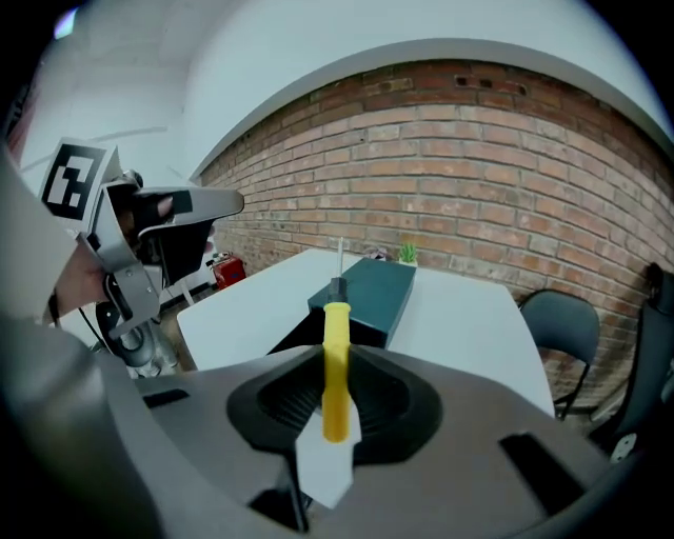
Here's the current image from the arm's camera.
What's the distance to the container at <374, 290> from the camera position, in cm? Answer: I'd say 29.3 cm.
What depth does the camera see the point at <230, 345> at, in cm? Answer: Approximately 24.6 cm.
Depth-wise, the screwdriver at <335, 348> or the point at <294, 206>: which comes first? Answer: Closer: the screwdriver at <335, 348>
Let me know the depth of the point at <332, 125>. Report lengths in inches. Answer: The depth is 18.8 in.
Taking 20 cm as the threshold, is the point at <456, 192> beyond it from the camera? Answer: yes
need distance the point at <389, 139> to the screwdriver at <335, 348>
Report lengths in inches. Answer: 22.7 in or so.
